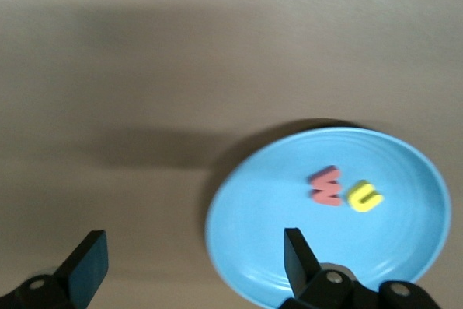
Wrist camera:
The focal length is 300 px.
If you push the red letter near (325, 186) sideways from its left side, as seen from the camera, does it move toward the gripper or away from the gripper? Answer: away from the gripper
From the camera's view, which way would the yellow letter near (364, 197) have to be slid to move it toward the gripper, right or left? Answer: left
Pushing the yellow letter near (364, 197) rightward: does that bring it nearer the image centre? Answer: no
If a curtain were drawn across the photo starting from the right edge, would the blue plate near (401, 261) be hidden before the centre is? Answer: yes
